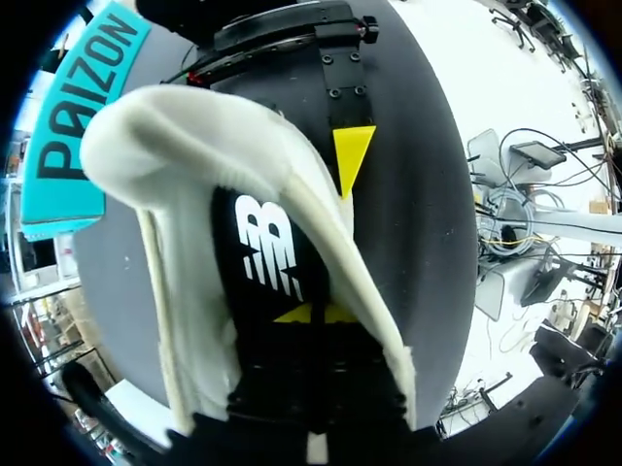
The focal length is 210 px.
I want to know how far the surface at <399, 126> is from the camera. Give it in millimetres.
approx. 123 mm

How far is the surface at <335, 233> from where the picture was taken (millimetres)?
approx. 59 mm

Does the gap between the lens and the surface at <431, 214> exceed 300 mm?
no

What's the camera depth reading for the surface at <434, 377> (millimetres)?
approx. 132 mm

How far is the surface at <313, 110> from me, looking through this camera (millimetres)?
approx. 128 mm

